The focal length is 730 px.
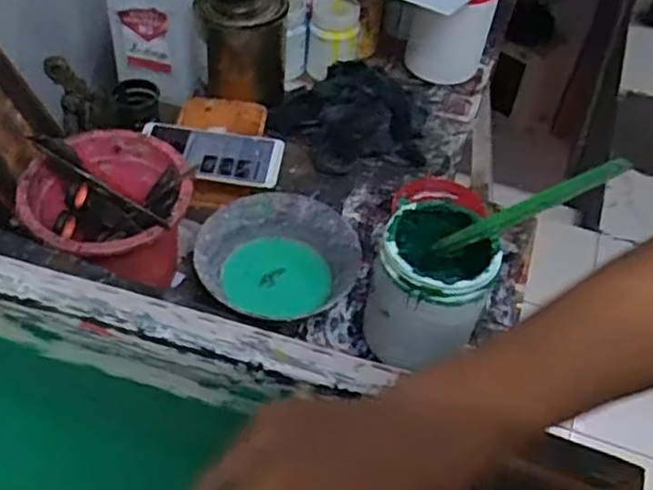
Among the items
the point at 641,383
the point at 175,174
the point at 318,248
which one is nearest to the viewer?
the point at 641,383

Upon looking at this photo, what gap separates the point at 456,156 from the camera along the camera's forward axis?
35.95 inches

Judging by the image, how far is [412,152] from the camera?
2.912ft

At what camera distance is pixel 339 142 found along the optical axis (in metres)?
0.86

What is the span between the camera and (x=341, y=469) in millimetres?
308

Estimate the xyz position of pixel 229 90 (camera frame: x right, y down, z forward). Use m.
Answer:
(-0.119, -0.188, 0.877)

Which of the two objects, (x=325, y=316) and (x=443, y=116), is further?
(x=443, y=116)

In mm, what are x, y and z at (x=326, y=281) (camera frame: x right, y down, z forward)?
(0, 36, 722)

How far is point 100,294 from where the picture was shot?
0.46 meters

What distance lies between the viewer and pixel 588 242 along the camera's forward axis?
1.87 metres

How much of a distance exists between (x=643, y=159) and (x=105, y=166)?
81.06 inches

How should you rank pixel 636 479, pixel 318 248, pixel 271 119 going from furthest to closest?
pixel 271 119, pixel 318 248, pixel 636 479

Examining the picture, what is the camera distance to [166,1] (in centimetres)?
80.9

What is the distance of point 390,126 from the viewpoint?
87.6cm

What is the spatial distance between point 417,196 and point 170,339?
0.45 meters

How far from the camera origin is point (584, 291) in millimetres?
356

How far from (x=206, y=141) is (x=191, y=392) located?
40.8 centimetres

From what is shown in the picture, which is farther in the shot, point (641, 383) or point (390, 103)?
point (390, 103)

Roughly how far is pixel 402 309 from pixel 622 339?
0.28 m

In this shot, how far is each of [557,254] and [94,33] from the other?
4.243ft

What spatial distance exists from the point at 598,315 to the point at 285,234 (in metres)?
0.44

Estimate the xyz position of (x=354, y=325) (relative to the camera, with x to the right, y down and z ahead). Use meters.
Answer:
(0.027, 0.080, 0.718)

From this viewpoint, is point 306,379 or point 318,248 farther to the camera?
point 318,248
